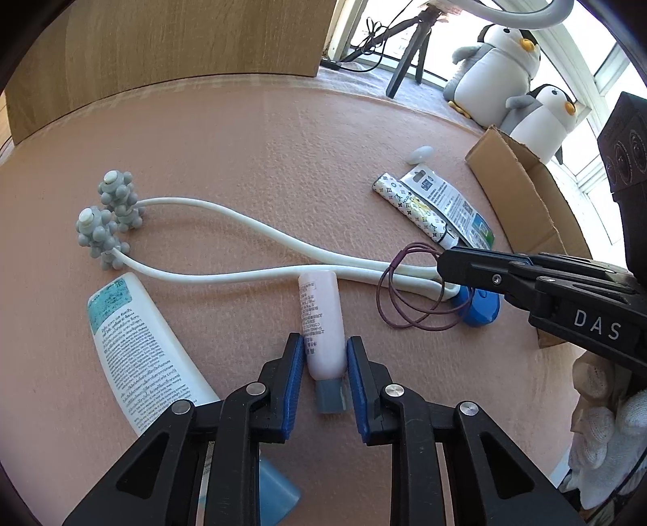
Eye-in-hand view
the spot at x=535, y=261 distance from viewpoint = 111 millimetres
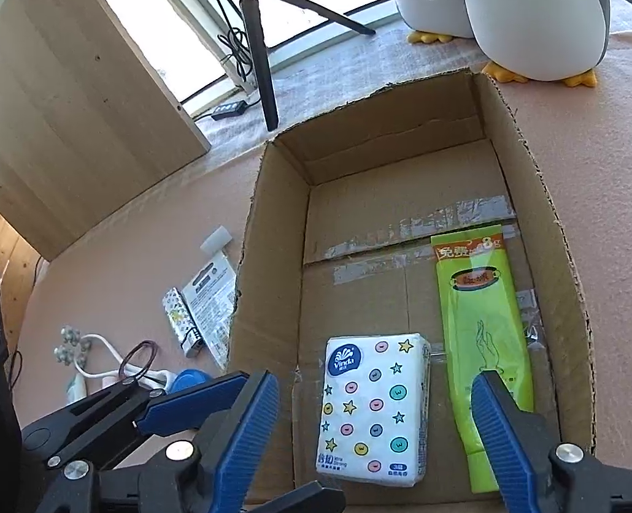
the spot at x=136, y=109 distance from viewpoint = 439 millimetres
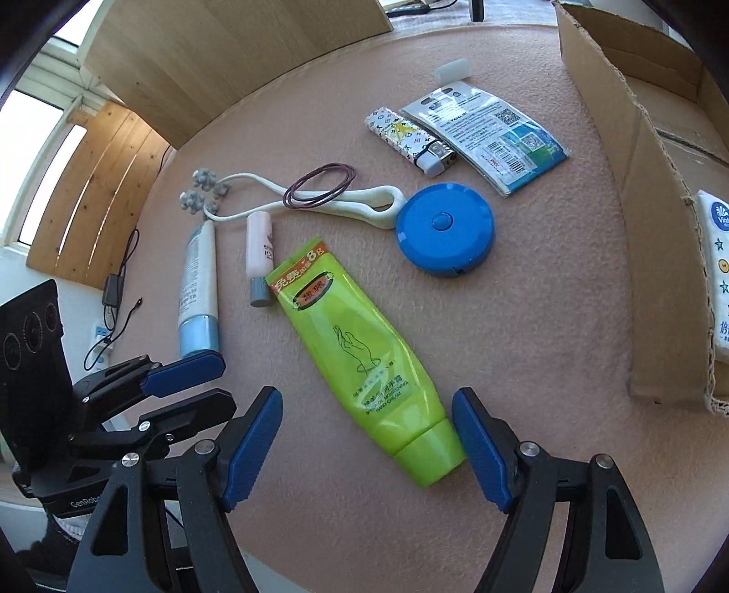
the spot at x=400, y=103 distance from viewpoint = 172 millimetres
